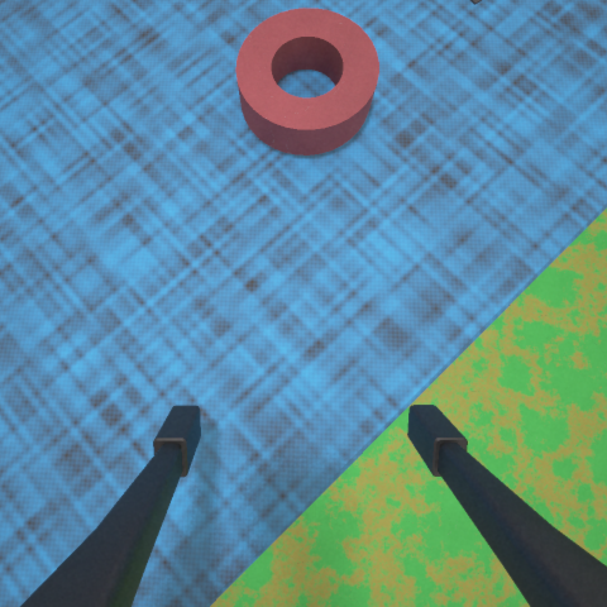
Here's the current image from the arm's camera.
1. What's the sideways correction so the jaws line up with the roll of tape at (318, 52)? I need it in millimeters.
Right: 11 millimeters.
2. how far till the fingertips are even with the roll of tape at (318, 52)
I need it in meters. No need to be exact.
Around 0.08 meters.
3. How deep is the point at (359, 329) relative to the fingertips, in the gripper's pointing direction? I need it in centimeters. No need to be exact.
Around 4 centimeters.
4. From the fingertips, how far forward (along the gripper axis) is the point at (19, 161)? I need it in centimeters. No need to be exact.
Around 8 centimeters.
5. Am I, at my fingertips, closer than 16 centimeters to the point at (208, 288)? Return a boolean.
True
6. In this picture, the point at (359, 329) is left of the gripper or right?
Right.
